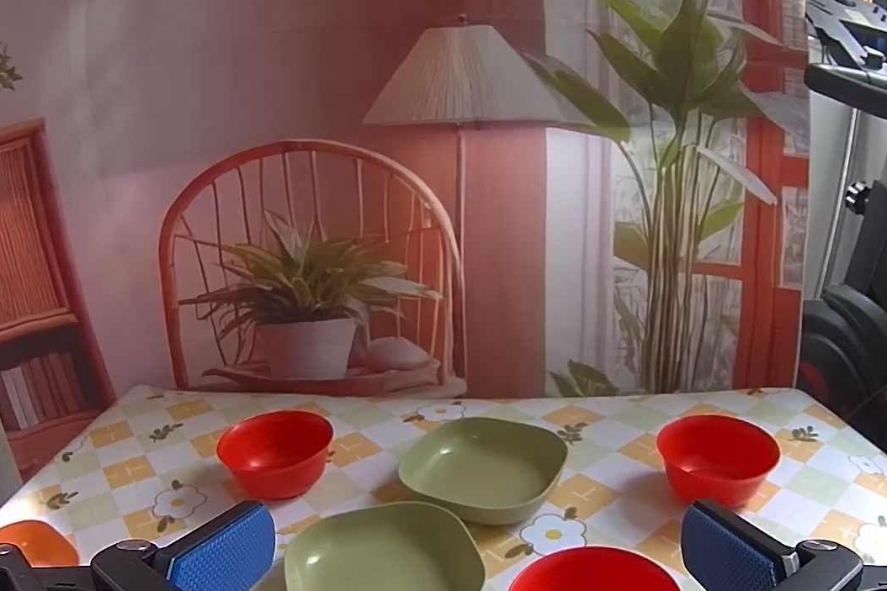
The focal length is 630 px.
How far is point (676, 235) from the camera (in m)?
0.817
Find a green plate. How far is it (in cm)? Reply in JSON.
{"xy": [490, 470], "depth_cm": 61.5}
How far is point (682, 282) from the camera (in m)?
0.840
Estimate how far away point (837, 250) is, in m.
1.127
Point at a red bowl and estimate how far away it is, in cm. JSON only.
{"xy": [719, 459], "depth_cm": 58.5}
